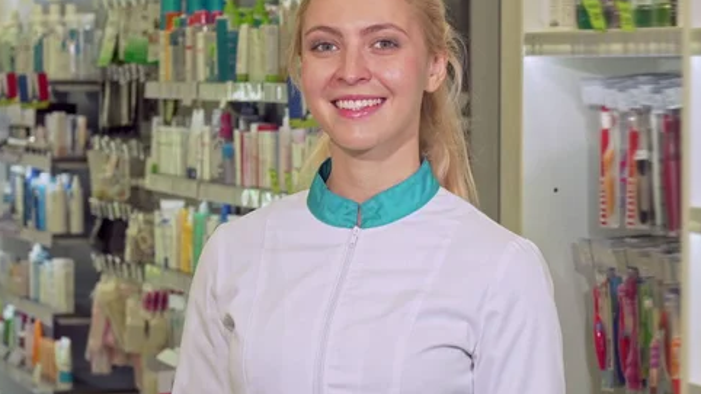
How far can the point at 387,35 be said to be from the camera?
6.91 feet

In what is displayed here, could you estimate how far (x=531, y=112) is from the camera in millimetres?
3839

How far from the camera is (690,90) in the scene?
10.6 ft

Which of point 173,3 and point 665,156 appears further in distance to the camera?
point 173,3

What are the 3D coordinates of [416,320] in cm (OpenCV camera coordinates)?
(9, 16, 200)

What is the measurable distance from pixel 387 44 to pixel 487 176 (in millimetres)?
2224

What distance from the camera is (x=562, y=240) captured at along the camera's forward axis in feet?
12.9

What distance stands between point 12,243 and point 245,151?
4018 mm

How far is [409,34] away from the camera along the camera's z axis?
2129 millimetres

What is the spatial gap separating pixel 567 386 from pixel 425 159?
1.84 metres

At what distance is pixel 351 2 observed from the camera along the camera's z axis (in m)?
2.11

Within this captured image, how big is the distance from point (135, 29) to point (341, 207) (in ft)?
15.9

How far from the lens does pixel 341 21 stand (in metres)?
2.10

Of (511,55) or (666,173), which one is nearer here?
(666,173)

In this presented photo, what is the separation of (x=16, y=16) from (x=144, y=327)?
10.1 ft

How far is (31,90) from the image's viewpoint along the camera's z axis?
26.6 ft

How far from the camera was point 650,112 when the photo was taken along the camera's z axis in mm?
3620

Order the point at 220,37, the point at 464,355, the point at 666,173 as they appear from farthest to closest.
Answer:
1. the point at 220,37
2. the point at 666,173
3. the point at 464,355

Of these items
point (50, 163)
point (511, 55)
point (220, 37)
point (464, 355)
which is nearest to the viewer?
point (464, 355)

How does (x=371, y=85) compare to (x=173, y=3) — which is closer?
(x=371, y=85)

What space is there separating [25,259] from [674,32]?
6100 mm

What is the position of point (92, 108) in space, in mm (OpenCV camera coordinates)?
(-1350, -464, 8080)

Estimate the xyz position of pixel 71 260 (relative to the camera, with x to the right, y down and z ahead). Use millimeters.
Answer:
(-1440, 331, 7991)
